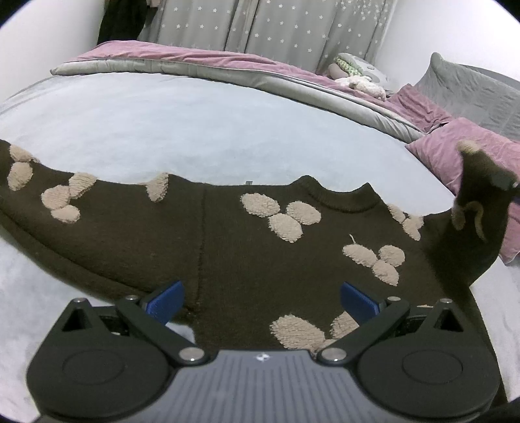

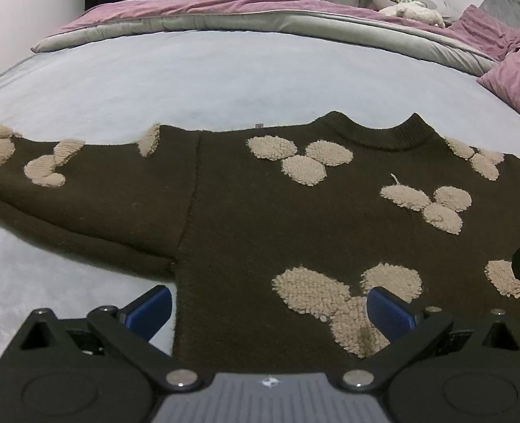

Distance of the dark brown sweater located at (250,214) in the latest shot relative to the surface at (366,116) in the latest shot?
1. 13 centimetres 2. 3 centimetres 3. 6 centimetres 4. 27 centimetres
4
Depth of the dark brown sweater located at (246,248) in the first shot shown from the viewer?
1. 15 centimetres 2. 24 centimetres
2
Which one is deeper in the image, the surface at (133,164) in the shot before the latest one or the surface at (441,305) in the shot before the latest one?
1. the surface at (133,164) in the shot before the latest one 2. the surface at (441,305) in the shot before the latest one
1
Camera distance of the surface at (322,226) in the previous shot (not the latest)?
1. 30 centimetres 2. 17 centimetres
1
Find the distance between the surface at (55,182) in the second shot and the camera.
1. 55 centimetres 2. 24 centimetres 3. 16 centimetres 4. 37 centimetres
2
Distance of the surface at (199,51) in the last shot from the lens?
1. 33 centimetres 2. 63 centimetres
2
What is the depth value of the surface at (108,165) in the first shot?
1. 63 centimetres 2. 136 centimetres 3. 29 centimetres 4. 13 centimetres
3
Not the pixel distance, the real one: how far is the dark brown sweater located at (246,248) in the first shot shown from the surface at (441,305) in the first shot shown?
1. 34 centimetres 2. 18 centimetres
2
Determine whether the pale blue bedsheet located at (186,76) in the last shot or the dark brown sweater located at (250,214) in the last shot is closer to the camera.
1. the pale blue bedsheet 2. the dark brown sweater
2
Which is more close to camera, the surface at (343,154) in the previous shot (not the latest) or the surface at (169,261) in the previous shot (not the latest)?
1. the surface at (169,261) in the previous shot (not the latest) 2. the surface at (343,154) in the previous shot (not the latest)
1
